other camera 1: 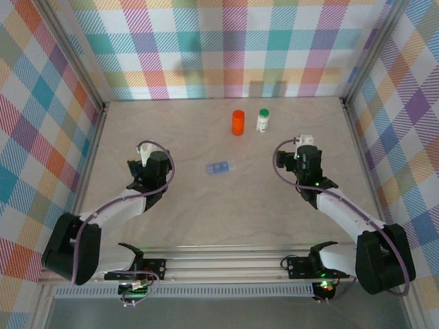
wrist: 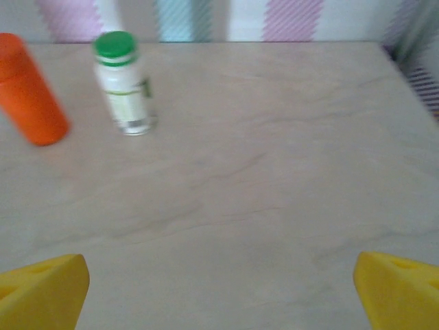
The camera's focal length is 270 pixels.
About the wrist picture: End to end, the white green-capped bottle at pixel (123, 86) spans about eleven centimetres.
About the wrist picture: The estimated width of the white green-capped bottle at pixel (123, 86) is four centimetres.
